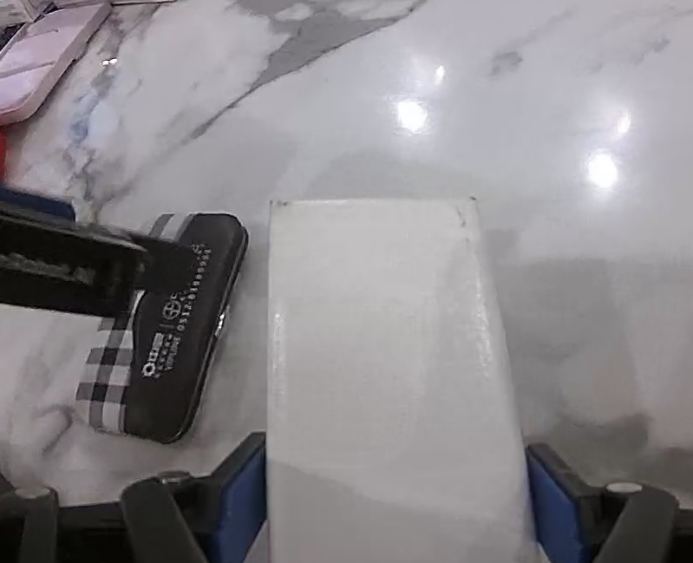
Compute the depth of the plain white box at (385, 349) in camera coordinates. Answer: Around 13.7cm
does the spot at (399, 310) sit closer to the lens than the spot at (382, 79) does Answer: Yes
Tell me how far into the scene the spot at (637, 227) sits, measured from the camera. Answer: Around 23.5cm
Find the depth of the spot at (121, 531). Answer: Around 8.6cm
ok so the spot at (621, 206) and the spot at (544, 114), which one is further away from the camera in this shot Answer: The spot at (544, 114)
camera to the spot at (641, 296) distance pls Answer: Around 22.0cm
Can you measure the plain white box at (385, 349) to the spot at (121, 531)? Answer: Around 6.9cm
